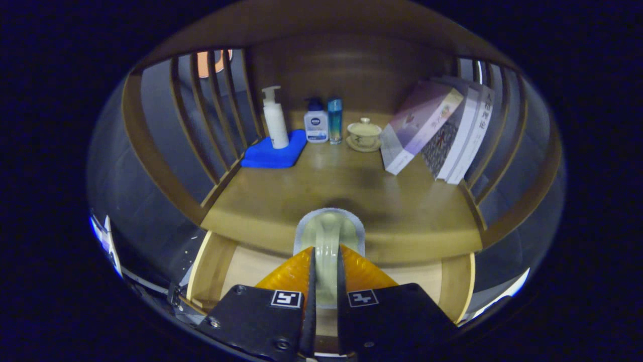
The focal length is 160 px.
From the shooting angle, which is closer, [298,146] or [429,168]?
[429,168]

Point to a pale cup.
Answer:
[329,236]

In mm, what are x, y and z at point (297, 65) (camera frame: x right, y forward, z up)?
(-68, 280, 322)

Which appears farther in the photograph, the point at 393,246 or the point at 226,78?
the point at 226,78

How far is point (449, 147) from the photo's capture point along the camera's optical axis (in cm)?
23.0

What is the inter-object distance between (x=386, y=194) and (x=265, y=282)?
0.811ft

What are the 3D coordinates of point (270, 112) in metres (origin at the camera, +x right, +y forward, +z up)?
(-0.126, 0.319, 0.182)

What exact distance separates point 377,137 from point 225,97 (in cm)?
36.4

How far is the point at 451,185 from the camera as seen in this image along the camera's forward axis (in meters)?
0.271

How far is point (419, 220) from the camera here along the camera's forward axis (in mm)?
223

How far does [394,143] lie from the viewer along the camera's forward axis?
304mm

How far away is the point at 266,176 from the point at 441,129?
1.259 feet

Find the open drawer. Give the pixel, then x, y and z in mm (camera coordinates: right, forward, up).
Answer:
[251,266], at (-158, 272, -205)

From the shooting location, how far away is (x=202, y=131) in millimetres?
226

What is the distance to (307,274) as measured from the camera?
9.3 cm

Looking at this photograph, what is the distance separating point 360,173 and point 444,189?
18.5cm

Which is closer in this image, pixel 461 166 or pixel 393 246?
pixel 393 246

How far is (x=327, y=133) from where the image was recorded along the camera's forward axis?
0.396 metres

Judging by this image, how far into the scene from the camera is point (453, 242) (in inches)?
7.07
